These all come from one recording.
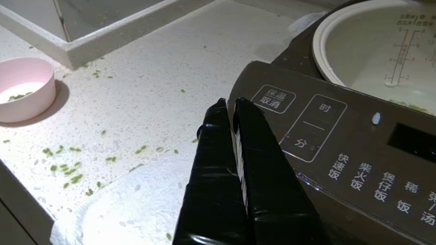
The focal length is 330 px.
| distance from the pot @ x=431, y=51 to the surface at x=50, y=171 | 47.5 cm. |
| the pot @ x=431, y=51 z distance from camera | 37.9 cm. |
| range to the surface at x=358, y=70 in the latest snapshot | 38.7 cm. |
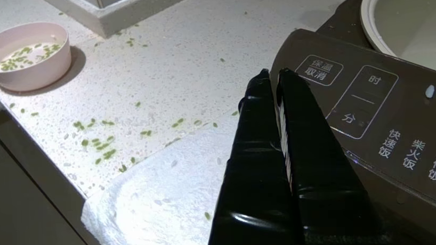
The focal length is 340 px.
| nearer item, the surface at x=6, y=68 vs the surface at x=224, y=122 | The surface at x=224, y=122. |
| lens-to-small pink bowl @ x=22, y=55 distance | 53.9 cm. |
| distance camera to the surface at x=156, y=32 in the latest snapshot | 58.4 cm. |
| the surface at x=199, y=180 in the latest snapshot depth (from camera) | 37.0 cm. |
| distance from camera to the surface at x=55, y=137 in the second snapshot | 44.3 cm. |
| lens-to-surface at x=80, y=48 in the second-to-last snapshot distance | 56.5 cm. |
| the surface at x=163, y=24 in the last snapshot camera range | 60.1 cm. |
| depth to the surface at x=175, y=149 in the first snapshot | 42.2 cm. |
